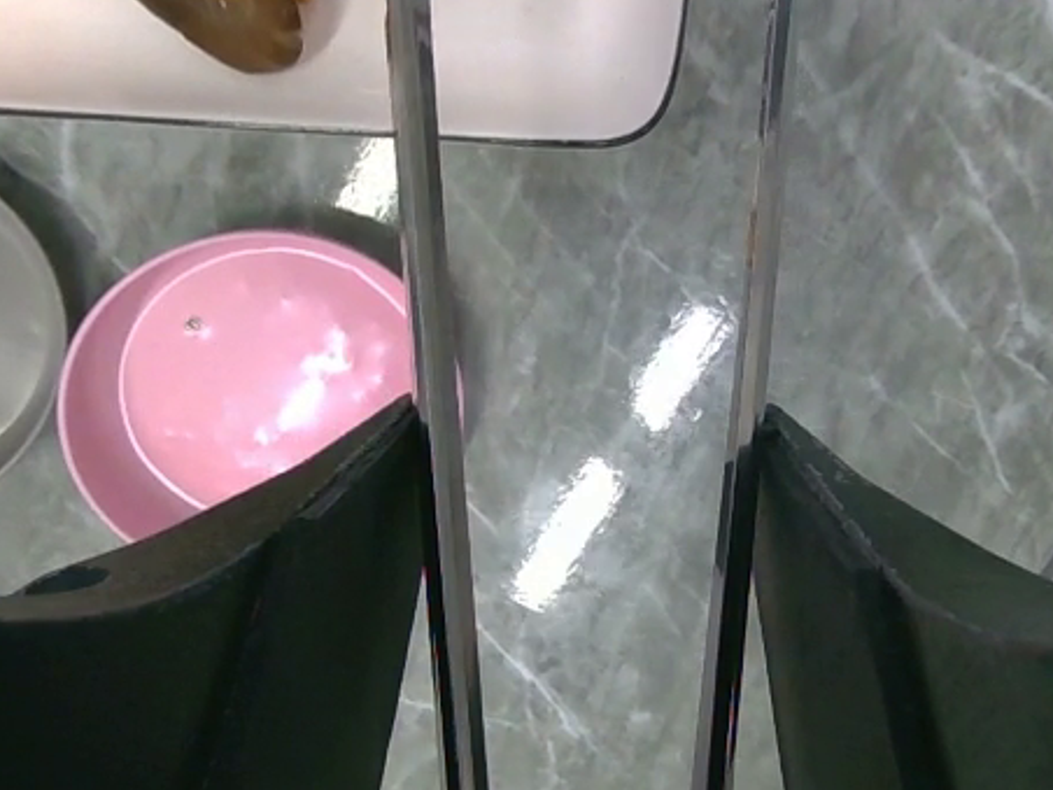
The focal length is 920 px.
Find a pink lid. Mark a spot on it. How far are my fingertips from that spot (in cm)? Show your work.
Where the fingertips would meet: pixel (591, 420), depth ≈ 14.9 cm
Pink lid: pixel (259, 376), depth ≈ 28.6 cm
Ahead = object depth - fingertip depth = 28.6 - 14.9 = 13.7 cm
Right of the fingertips ≈ -11.0 cm
Down from the fingertips ≈ 0.3 cm
Straight-line distance = √(ahead² + right² + down²) = √(13.7² + (-11.0)² + 0.3²) = 17.6 cm
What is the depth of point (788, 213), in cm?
30.3
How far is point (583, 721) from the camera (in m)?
0.334
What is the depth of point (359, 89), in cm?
26.2
